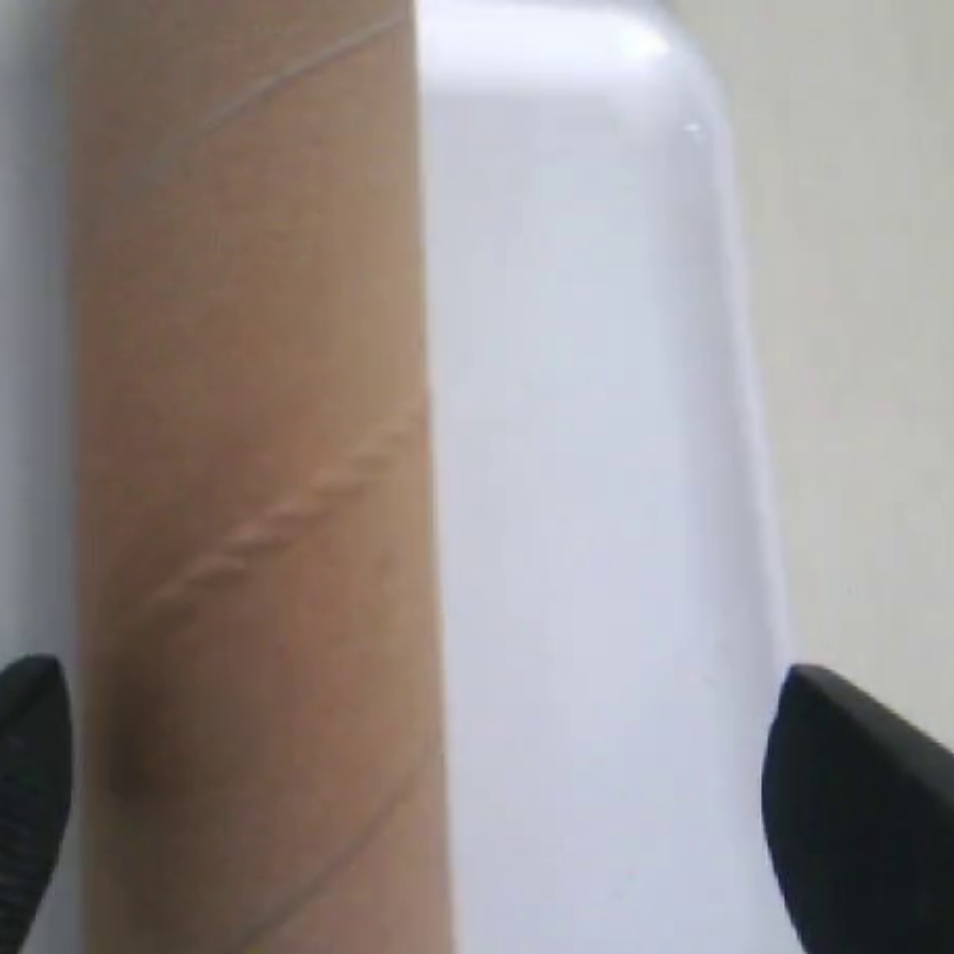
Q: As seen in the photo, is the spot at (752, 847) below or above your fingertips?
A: below
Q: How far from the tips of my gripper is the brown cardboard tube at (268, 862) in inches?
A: 1.1
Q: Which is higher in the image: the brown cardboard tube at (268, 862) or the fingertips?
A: the fingertips
